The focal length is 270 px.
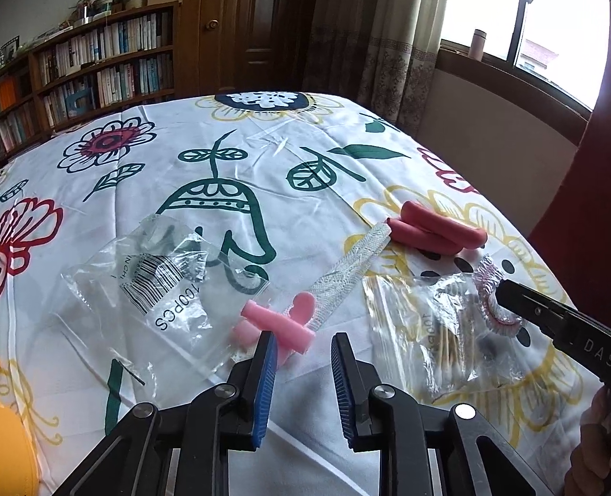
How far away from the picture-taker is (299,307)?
0.462ft

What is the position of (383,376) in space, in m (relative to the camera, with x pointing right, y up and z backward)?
(0.041, -0.066, -0.126)

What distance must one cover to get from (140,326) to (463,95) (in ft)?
4.33

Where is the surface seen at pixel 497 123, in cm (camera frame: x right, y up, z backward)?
(76.7, 51.6, -80.7)

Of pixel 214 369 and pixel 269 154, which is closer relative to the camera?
pixel 214 369

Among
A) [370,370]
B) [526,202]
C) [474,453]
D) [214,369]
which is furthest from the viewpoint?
[526,202]

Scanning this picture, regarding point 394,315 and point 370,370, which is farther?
point 394,315

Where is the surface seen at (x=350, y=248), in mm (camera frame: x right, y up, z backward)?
(31, 0, -187)

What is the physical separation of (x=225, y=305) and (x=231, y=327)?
0.01 metres

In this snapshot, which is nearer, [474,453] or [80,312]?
[474,453]

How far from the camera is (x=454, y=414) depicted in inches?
2.36

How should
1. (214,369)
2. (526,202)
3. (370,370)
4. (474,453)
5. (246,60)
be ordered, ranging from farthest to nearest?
(246,60) > (526,202) > (214,369) > (370,370) > (474,453)

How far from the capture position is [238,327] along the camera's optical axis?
0.13m

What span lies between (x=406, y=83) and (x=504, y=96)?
466 millimetres

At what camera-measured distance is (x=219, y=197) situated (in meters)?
0.21

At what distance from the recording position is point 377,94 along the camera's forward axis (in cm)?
118.6

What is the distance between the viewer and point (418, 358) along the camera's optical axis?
13.4 cm

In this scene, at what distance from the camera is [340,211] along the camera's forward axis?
21.5 cm

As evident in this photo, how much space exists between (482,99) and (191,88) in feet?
4.97

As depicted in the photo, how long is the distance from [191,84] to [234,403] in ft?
5.67

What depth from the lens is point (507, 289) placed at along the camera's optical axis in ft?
0.45

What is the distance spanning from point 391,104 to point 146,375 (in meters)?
1.33

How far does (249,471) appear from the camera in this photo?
8.5 centimetres
